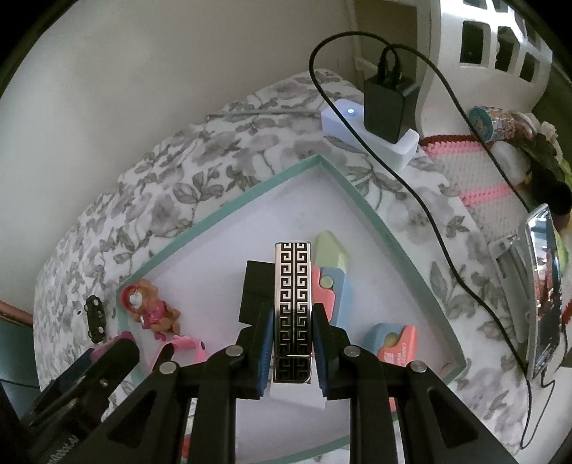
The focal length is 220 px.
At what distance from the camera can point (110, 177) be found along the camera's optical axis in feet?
1.230

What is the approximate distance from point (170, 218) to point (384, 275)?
262 millimetres

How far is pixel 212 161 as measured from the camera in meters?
0.278

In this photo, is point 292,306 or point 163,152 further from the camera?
point 163,152

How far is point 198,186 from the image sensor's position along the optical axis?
0.850 feet

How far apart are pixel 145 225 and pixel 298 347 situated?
0.278 meters

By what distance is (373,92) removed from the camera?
0.147 metres

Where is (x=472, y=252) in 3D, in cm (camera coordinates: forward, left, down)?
(15.9, -17.6, 0.1)

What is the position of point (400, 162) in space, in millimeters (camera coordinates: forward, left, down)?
(196, -115, -93)

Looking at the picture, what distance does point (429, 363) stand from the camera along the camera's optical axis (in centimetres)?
13.8

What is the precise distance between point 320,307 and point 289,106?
0.309 metres

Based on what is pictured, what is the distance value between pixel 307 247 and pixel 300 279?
0.019 meters

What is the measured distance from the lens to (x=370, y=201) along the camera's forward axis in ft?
0.662

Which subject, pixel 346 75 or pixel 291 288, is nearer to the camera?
pixel 291 288

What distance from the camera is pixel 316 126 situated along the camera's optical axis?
0.838 feet

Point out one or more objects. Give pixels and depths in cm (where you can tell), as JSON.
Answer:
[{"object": "pink-and-white crochet mat", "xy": [476, 171]}, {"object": "shiny phone-like slab", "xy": [543, 286]}, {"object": "box", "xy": [229, 211], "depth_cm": 21.0}, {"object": "white basket", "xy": [493, 36]}, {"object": "black charger", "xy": [383, 107], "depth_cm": 15.5}, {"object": "black block", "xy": [259, 286], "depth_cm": 16.7}]

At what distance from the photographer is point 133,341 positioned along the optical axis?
0.339 ft
